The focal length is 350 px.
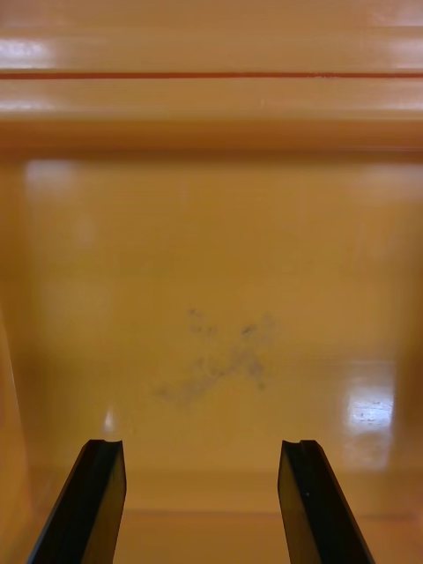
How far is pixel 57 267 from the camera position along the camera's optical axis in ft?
0.707

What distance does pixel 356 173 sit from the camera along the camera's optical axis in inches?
7.76

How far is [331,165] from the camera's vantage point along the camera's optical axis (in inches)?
7.73

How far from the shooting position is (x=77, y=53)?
0.416 feet

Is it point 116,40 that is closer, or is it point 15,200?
point 116,40

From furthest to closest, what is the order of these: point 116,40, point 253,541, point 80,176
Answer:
point 253,541, point 80,176, point 116,40

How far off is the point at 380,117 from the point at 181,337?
0.159 metres

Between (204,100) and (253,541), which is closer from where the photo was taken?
(204,100)

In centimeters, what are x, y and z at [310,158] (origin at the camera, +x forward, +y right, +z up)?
(19.5, 6.0, 7.0)

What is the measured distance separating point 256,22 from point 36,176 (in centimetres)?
14.6

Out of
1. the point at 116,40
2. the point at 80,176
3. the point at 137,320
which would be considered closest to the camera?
the point at 116,40

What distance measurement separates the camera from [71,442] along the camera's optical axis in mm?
251

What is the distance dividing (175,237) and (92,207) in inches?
2.06

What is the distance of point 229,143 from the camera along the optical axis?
0.180 m

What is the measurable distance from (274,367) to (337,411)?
0.189ft

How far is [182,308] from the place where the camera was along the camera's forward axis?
22.1 centimetres

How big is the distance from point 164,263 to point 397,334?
156 mm

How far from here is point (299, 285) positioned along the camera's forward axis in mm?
216

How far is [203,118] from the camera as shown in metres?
0.134

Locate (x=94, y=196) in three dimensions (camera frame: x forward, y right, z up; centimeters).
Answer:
(20.3, -6.4, 5.0)

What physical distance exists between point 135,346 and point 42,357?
0.209ft

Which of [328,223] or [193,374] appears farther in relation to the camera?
[193,374]

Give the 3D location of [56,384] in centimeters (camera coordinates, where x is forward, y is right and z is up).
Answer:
(23.8, -10.1, -7.1)
